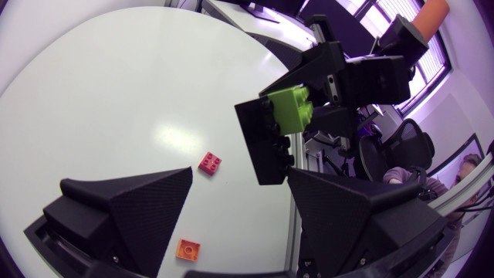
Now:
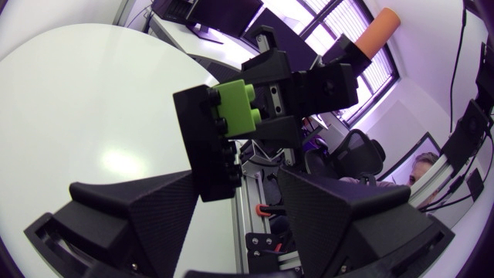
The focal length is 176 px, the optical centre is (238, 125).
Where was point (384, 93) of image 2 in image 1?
[437, 83]
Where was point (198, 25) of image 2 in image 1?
[252, 5]
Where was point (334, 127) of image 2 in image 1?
[389, 115]
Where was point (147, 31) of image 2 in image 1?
[200, 10]
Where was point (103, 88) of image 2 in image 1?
[163, 64]
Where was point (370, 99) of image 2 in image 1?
[424, 89]
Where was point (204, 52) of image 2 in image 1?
[261, 31]
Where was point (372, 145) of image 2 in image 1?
[424, 138]
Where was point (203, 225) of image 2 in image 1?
[262, 200]
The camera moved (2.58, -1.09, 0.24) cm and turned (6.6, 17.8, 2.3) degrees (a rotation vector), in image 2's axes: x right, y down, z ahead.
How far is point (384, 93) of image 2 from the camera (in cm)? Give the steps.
Match in image 1: (437, 83)
Lens distortion: too large to triangulate
Estimated depth ≈ 271.3 cm
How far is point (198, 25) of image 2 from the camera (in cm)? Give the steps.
Match in image 1: (252, 5)
Lens distortion: too large to triangulate
Estimated depth ≈ 135.0 cm
